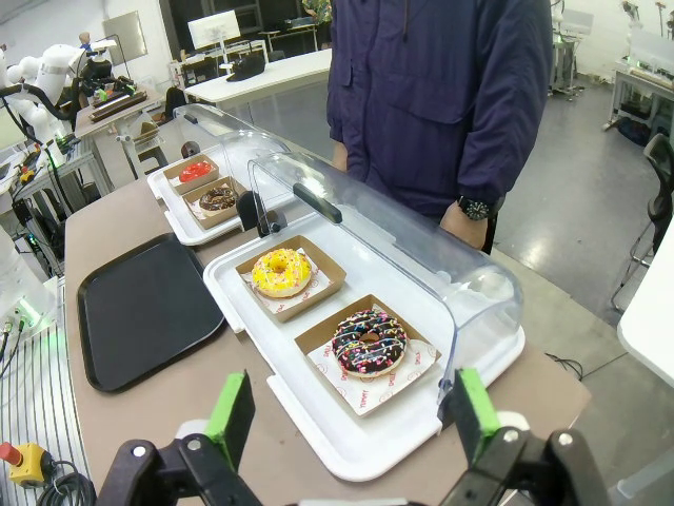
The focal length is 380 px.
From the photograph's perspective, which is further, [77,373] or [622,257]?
[622,257]

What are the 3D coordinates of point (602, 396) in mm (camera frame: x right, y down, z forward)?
(936, 453, 1032)

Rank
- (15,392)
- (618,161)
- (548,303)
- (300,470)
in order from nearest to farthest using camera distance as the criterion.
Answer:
(300,470) < (15,392) < (548,303) < (618,161)

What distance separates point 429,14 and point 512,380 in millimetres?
524

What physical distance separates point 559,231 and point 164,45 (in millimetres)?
5274

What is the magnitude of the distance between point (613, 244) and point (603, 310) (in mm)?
467

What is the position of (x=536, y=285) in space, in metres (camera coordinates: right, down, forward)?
(0.881, 0.086, 1.485)

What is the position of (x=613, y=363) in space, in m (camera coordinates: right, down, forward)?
(1.036, 0.359, 1.108)

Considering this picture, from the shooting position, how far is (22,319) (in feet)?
2.634

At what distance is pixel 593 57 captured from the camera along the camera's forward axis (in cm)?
334.3

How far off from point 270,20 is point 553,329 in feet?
16.494

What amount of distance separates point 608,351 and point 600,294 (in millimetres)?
330

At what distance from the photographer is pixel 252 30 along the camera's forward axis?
14.479 ft

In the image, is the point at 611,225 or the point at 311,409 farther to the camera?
the point at 611,225

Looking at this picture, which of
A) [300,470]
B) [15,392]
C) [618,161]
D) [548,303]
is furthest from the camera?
[618,161]

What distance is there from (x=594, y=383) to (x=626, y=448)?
281 mm

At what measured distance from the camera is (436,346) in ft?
1.513

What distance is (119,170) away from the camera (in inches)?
100.49

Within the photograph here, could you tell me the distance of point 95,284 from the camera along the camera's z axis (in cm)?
70.7

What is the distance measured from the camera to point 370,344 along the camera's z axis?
0.450 metres

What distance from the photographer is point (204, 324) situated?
1.860 ft

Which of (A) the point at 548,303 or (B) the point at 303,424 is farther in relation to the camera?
(A) the point at 548,303

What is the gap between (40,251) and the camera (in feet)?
7.027
